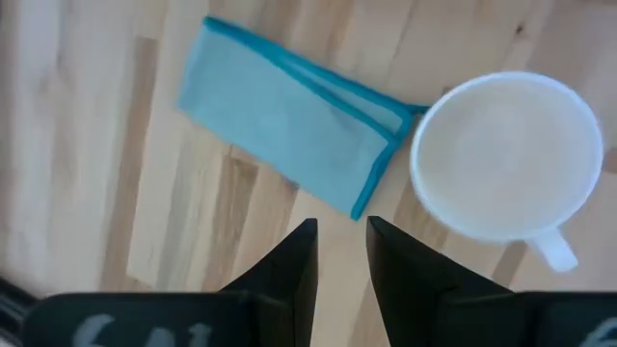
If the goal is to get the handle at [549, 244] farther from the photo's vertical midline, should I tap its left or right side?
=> Left.
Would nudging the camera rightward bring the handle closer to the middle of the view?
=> Yes.
